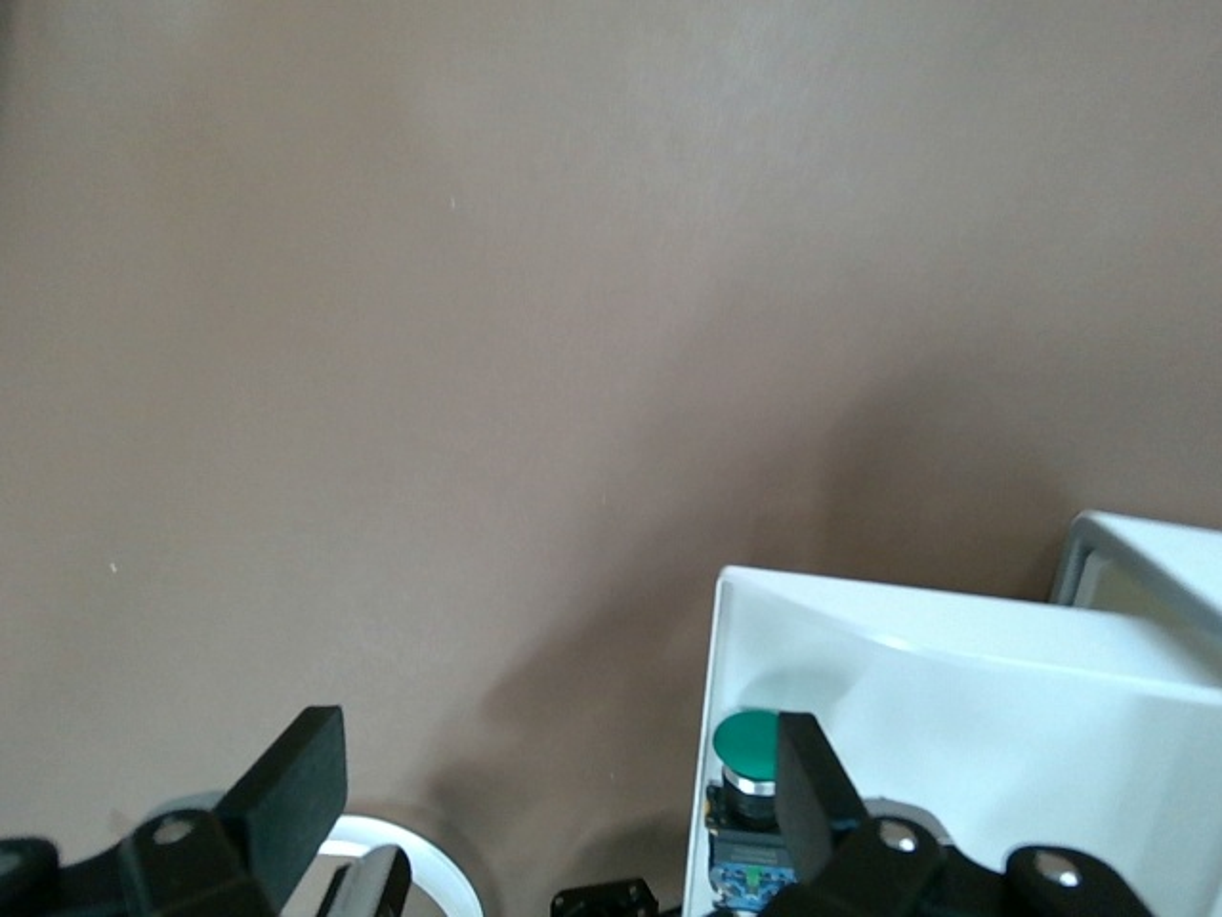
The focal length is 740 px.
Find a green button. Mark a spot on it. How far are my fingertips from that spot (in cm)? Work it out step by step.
Where the fingertips would meet: at (567, 730), depth ≈ 16.4 cm
Green button: at (745, 740), depth ≈ 28.5 cm
Ahead = object depth - fingertip depth = 28.5 - 16.4 = 12.1 cm
Right of the fingertips ≈ 6.1 cm
Down from the fingertips ≈ 4.8 cm
Straight-line distance = sqrt(ahead^2 + right^2 + down^2) = sqrt(12.1^2 + 6.1^2 + 4.8^2) = 14.4 cm
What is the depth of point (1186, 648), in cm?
24.2
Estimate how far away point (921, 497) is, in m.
0.362
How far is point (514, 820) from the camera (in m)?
0.466
